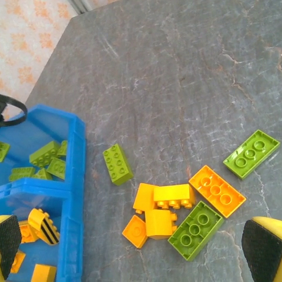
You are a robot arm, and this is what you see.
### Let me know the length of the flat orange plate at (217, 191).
6.3 centimetres

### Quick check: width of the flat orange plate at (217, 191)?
3.3 centimetres

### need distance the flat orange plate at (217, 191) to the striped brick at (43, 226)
25.3 centimetres

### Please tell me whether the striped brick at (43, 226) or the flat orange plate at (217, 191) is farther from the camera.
The striped brick

